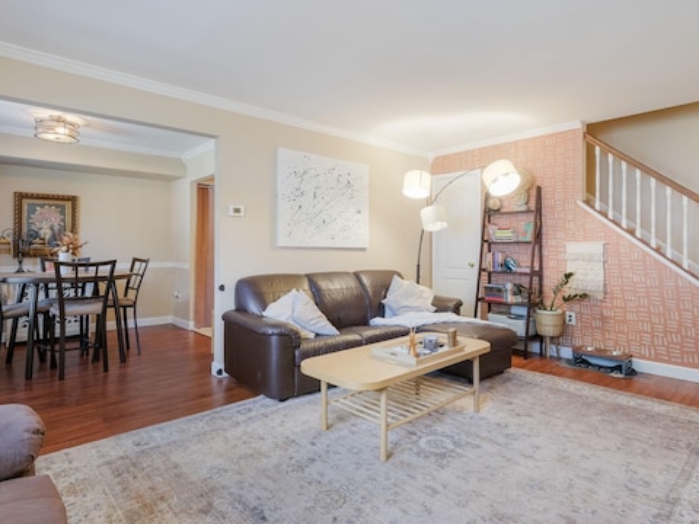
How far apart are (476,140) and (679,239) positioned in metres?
2.42

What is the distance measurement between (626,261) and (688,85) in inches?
62.1

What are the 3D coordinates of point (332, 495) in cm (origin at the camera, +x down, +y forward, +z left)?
(106, 188, 7)

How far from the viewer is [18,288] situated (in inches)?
188

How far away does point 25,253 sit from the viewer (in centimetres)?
512

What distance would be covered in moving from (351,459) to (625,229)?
3.57 meters

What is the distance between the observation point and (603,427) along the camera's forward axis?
2601 millimetres

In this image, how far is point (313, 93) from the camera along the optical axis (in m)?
3.58

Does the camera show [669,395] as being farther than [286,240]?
No

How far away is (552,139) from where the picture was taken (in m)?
4.47

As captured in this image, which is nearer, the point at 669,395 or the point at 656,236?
the point at 669,395

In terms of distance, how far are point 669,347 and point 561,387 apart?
50.9 inches

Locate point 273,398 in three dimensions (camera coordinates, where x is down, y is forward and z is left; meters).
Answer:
(1.00, 3.05, 0.56)

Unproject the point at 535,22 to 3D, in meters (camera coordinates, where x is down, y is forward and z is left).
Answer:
(-1.40, 2.42, -1.09)

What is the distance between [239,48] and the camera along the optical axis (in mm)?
2790

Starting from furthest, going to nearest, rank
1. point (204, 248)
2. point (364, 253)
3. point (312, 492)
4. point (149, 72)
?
point (204, 248)
point (364, 253)
point (149, 72)
point (312, 492)

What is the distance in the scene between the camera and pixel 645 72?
3.08m

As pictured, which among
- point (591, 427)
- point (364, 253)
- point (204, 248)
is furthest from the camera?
point (204, 248)

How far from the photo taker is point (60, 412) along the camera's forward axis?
9.34ft

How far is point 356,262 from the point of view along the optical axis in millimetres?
4878

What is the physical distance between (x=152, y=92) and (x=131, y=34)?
772mm

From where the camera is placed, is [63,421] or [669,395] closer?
[63,421]

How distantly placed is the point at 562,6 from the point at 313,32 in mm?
1424
